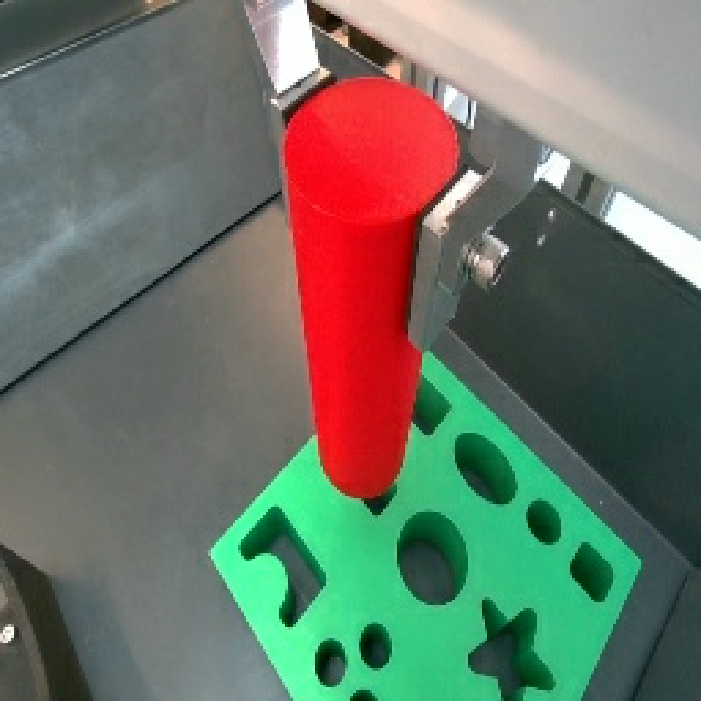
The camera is 0.369 m above the work surface.
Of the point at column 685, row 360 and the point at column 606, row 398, the point at column 606, row 398 is lower.
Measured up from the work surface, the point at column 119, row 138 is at 0.091 m.
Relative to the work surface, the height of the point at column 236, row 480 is 0.000 m.
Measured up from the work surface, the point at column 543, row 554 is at 0.049 m.
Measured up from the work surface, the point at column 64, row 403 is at 0.000 m.
